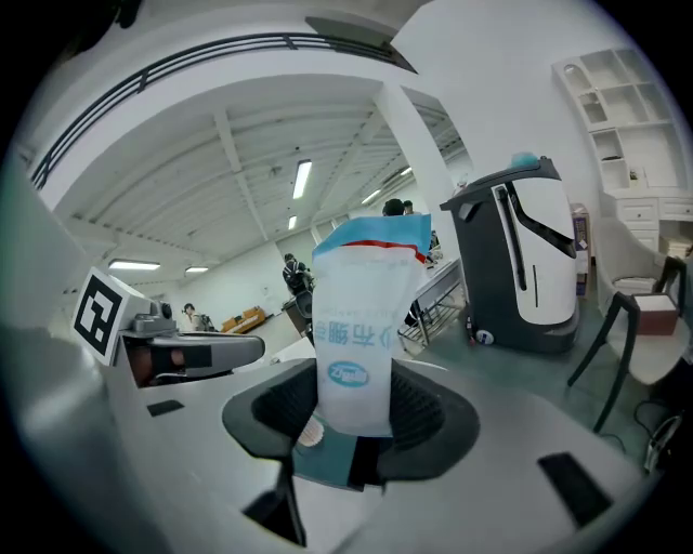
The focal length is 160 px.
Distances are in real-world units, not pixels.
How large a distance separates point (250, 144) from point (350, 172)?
102.66 inches

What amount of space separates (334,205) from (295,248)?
197.3 cm

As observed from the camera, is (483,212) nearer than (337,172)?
Yes

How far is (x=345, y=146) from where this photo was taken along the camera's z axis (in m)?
2.460

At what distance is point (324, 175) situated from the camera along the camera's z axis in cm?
325.5

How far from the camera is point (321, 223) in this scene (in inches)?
216.68

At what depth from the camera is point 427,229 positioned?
96 mm

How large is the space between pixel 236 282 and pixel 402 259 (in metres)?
6.023

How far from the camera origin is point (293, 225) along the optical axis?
16.828ft

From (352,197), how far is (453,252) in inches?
188.79

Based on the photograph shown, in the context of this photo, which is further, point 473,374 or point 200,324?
point 200,324

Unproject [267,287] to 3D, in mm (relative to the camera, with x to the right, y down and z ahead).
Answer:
(-2802, 327, 5167)

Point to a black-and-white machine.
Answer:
(520, 261)

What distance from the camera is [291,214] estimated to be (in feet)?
14.820

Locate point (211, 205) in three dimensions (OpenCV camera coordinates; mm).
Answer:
(-2305, -1198, 2098)

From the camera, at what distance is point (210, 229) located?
8.996 feet

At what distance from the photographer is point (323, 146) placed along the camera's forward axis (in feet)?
7.343

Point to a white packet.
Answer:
[363, 326]

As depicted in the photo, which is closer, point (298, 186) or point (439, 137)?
point (298, 186)
